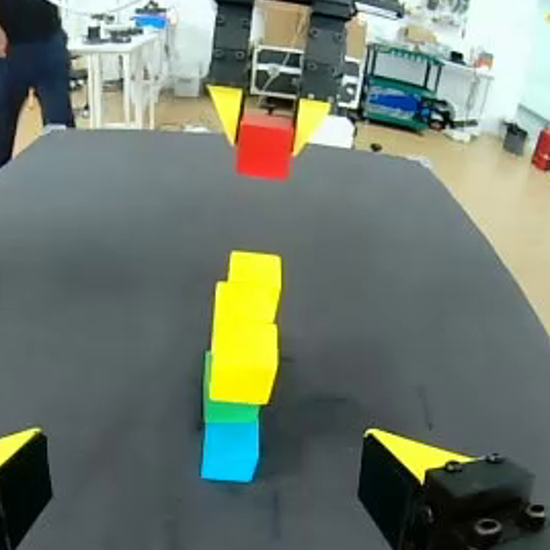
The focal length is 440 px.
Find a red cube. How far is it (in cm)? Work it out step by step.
Position in the image: (263, 150)
Edge pixels: (239, 143), (292, 150)
Apparent size = √((292 - 239)² + (150 - 143)²) = 53 px
Actual size ≈ 3.1 cm
Distance = focal length × actual size / apparent size = 440 × 3.1 / 53 = 25.7 cm
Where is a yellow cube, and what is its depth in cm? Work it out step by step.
Position in the image: (245, 349)
Edge pixels: (240, 404), (249, 322)
Apparent size = √((249 - 240)² + (404 - 322)²) = 82 px
Actual size ≈ 4.1 cm
Distance = focal length × actual size / apparent size = 440 × 4.1 / 82 = 22.0 cm
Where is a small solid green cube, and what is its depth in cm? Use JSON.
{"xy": [214, 411], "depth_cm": 23.4}
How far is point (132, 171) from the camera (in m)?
0.571
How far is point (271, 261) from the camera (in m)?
0.264
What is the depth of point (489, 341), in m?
0.344
